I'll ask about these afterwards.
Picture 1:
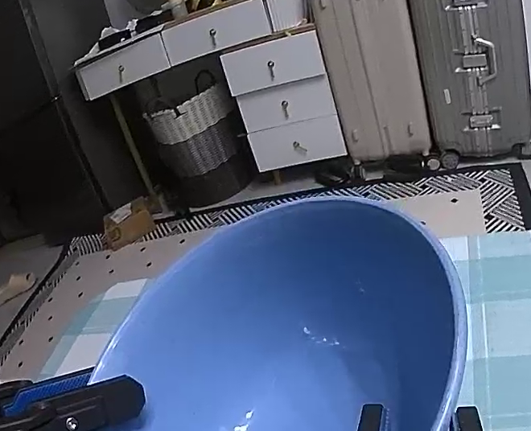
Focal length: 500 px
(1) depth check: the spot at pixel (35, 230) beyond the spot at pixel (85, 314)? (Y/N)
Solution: Y
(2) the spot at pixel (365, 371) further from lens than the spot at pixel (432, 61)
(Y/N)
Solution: N
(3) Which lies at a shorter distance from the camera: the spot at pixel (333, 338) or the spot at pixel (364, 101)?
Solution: the spot at pixel (333, 338)
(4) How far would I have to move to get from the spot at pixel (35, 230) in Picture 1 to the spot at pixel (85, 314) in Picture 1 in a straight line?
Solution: 251.3 centimetres
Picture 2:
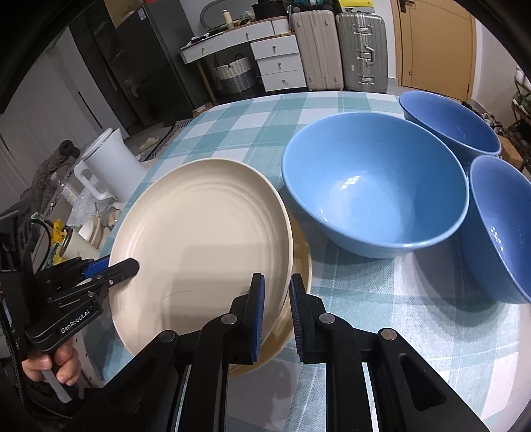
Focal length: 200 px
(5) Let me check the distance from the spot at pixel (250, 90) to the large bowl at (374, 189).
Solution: 205.0 centimetres
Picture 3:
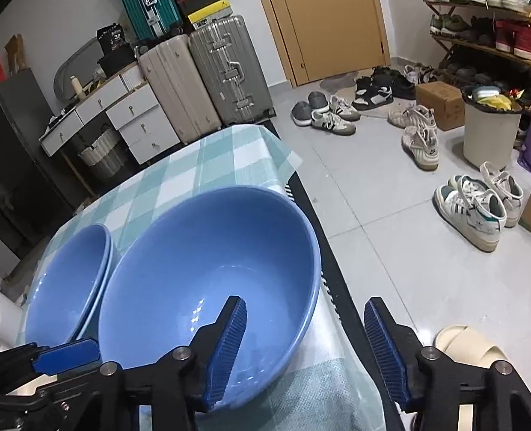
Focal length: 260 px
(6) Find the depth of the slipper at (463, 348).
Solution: 44.9 centimetres
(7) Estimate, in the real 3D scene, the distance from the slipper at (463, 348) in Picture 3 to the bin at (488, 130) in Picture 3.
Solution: 82.7 centimetres
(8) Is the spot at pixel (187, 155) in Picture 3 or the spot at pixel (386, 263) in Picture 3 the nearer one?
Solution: the spot at pixel (187, 155) in Picture 3
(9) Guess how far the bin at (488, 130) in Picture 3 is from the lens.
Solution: 71.0 centimetres
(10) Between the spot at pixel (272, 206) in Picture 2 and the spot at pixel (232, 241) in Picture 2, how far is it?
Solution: 3.6 centimetres
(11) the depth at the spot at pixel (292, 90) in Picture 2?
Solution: 159.4 centimetres
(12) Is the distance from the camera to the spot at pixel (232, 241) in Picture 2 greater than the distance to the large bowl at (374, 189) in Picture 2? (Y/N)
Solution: N
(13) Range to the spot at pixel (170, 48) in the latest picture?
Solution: 140.1 centimetres
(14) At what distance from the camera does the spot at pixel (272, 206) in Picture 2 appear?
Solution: 13.6 centimetres
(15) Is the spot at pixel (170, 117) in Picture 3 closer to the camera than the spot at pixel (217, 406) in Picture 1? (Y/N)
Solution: N
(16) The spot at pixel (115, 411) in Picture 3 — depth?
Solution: 5.0 centimetres
